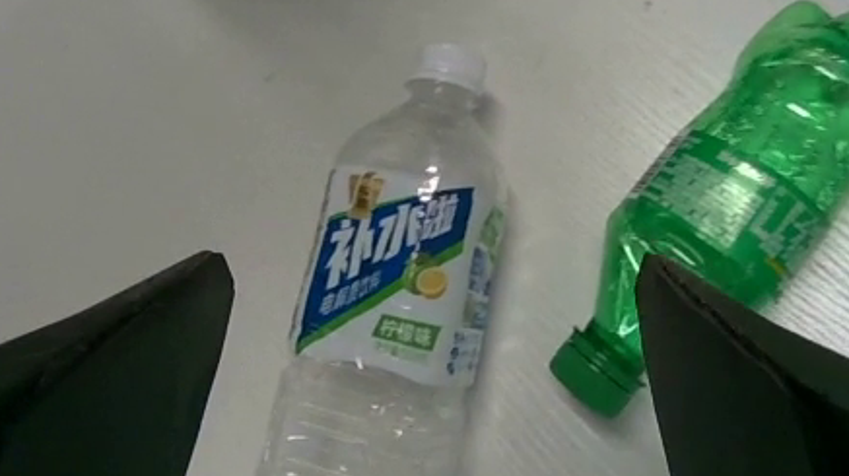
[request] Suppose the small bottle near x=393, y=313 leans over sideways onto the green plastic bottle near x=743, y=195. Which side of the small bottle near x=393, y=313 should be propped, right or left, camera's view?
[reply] right
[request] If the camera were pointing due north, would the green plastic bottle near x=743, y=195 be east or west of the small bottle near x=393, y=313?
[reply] east
